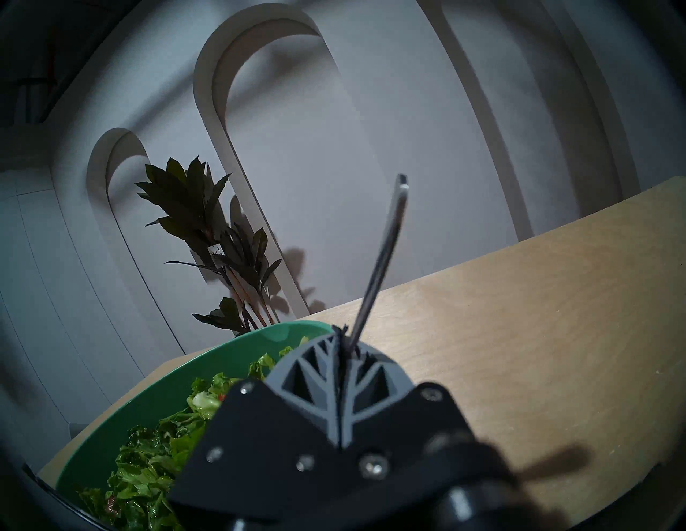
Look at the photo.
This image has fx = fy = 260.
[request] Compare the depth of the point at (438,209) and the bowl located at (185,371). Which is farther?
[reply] The point at (438,209) is the farther one.
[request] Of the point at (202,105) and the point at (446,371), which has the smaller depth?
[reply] Pretty sure it's the point at (446,371).
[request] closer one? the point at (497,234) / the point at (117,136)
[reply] I'd say the point at (497,234).
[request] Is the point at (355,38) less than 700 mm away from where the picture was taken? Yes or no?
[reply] no
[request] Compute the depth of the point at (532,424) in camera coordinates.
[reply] I'd estimate 128 mm.
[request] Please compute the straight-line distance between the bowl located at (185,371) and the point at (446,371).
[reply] Best guess: 241 mm.
